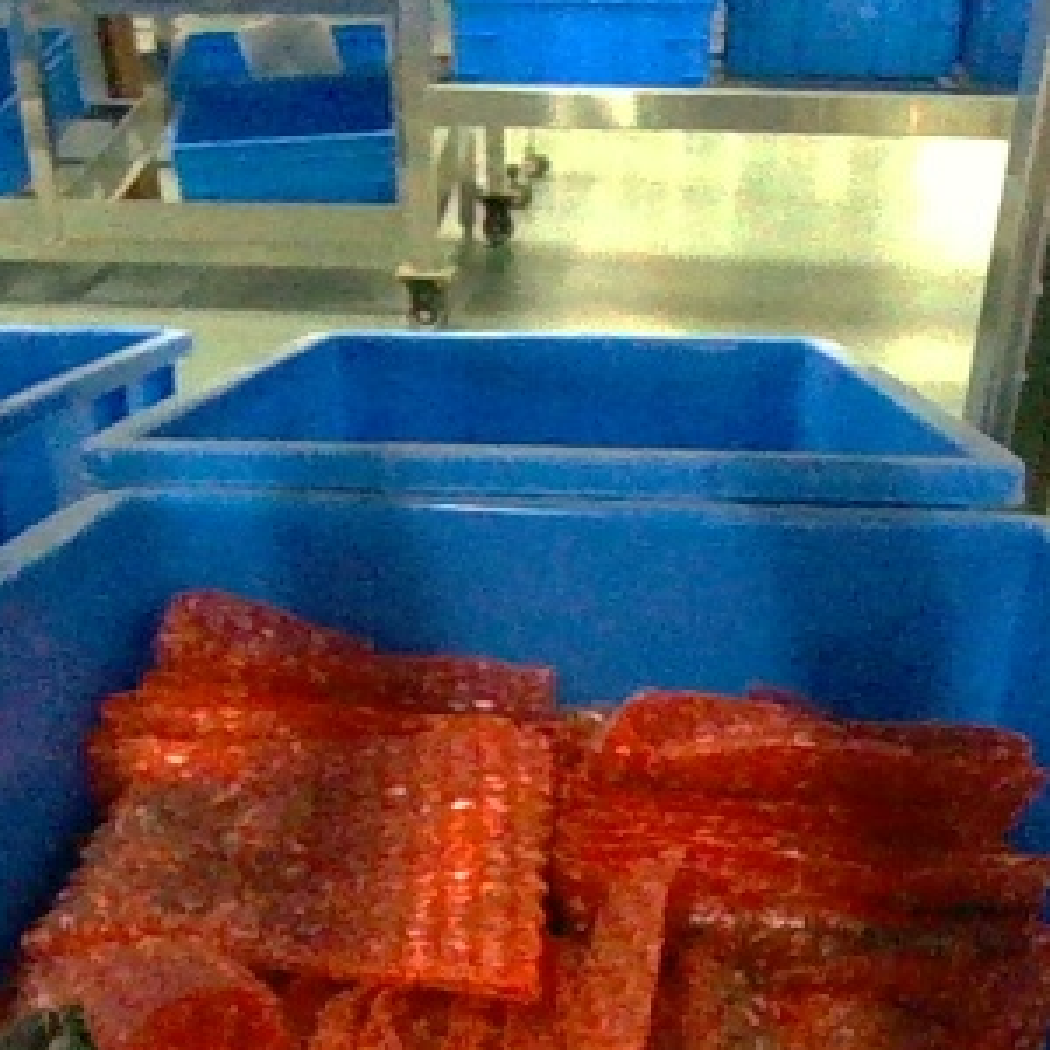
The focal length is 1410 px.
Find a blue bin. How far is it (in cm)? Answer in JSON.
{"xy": [362, 414], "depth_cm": 92.2}
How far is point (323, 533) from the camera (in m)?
0.504
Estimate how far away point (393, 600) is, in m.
0.510
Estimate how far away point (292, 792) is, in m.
0.419
